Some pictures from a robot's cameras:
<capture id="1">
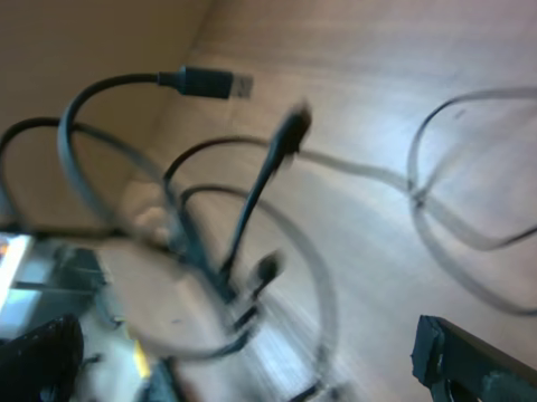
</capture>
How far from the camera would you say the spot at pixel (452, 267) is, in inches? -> About 12.4 inches from the camera.
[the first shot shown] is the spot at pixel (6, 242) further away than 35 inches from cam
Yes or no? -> yes
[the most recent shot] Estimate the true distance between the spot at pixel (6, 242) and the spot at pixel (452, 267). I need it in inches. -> They're about 90.9 inches apart.
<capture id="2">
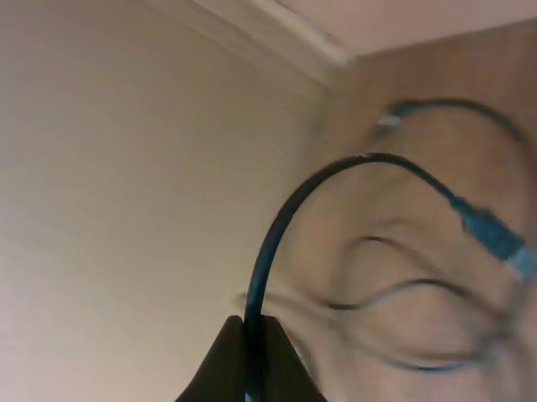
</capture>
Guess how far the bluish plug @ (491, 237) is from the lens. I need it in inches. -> It's about 10.9 inches away.
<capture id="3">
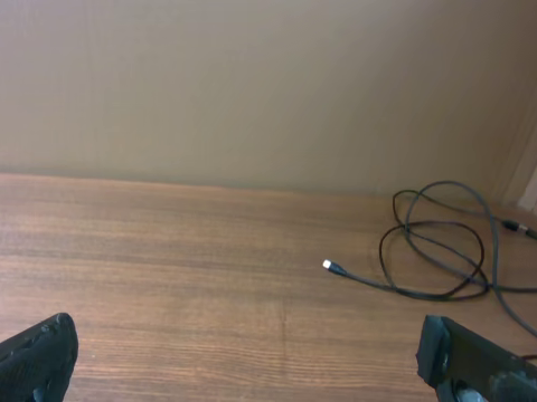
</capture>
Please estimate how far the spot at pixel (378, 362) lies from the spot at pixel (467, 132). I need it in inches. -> Close to 18.8 inches.
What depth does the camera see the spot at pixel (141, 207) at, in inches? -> I'd say 21.1 inches.
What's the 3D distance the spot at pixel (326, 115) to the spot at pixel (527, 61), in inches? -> 12.9 inches or so.
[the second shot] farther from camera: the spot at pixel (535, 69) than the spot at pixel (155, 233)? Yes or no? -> no
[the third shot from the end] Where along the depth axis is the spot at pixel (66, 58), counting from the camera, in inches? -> Somewhere near 25.6 inches.
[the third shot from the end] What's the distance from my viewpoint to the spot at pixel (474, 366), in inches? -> Maybe 2.9 inches.
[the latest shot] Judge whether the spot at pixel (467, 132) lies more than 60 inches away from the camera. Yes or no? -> no
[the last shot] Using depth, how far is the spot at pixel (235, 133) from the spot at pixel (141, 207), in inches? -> Straight line: 7.7 inches.
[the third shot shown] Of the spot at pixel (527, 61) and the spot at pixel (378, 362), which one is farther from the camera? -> It would be the spot at pixel (527, 61).
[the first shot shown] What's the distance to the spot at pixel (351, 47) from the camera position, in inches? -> Depth: 17.9 inches.
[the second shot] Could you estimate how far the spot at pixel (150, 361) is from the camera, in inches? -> Looks like 15.7 inches.
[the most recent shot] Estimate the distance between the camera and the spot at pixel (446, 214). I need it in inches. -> The spot at pixel (446, 214) sits about 24.4 inches away.
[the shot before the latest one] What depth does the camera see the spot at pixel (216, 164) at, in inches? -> Close to 15.8 inches.
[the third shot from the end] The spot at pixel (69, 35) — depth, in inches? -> I'd say 25.1 inches.
